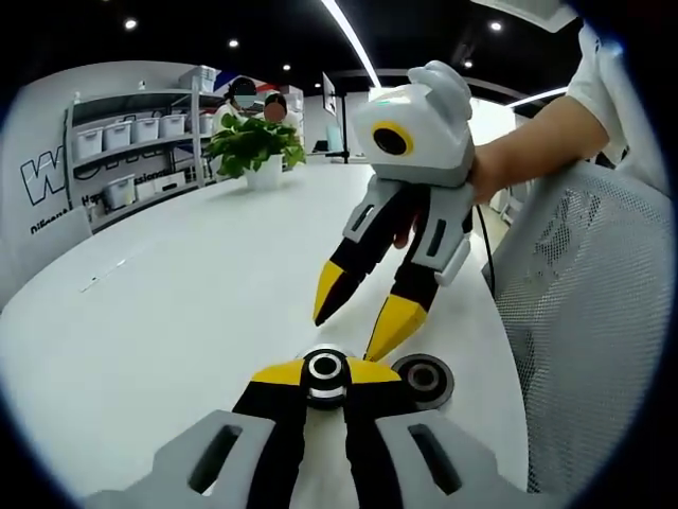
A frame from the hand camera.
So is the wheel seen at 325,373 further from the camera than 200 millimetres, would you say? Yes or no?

No.

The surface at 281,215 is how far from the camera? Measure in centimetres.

45.6 centimetres.

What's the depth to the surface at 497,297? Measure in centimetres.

21.3 centimetres.

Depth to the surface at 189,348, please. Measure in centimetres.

14.5 centimetres.

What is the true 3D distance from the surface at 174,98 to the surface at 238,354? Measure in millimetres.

2843 millimetres.

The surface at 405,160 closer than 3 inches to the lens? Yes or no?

No.

